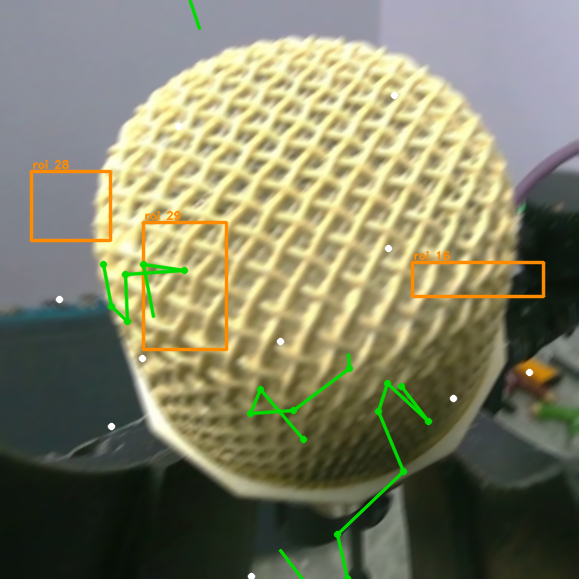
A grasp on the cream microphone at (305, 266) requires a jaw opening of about 0.052 m.
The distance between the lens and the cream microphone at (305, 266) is 0.059 m.
